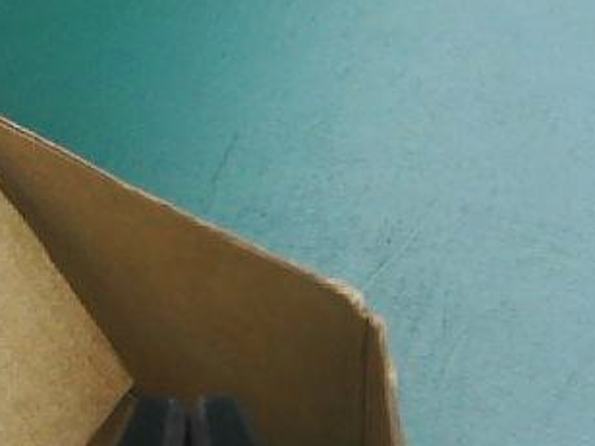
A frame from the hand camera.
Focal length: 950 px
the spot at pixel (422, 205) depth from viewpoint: 410 mm
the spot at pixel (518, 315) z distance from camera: 397 mm
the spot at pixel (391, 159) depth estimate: 417 mm
